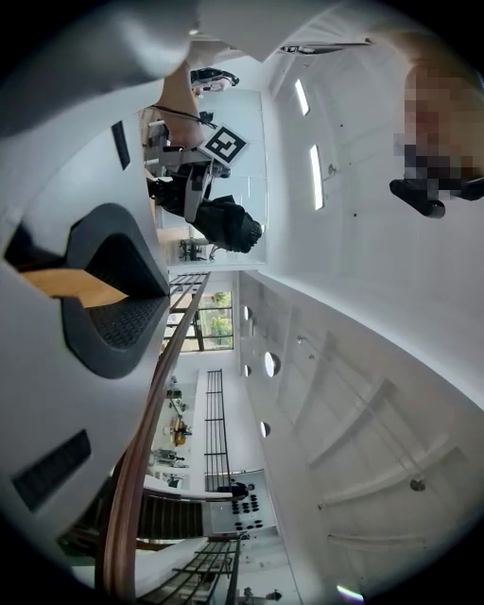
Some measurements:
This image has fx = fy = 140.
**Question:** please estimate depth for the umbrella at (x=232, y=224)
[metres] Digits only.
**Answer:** 0.26

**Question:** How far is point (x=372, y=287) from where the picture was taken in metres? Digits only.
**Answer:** 1.83

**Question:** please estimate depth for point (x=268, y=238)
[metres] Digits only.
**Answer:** 3.26

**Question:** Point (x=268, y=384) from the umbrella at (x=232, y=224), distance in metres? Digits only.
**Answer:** 7.22

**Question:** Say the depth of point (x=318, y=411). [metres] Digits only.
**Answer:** 3.14

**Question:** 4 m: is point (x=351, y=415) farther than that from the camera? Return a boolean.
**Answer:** false

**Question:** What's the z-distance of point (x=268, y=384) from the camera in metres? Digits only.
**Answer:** 6.12

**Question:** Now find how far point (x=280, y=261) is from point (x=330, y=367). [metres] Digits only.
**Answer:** 2.86

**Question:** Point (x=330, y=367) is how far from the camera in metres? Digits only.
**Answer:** 2.87

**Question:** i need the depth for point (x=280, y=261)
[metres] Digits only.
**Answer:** 3.47

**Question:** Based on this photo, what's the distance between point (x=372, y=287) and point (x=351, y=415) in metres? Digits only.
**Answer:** 2.58

